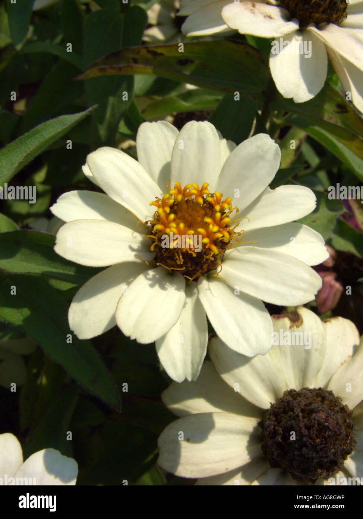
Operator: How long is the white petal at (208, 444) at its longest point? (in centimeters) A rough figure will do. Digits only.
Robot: 2
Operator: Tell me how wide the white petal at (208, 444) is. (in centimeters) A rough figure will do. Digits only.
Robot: 1
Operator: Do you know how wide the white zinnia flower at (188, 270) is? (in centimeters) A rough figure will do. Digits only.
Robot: 5
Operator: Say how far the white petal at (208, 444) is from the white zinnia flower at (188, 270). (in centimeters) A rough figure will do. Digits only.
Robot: 3
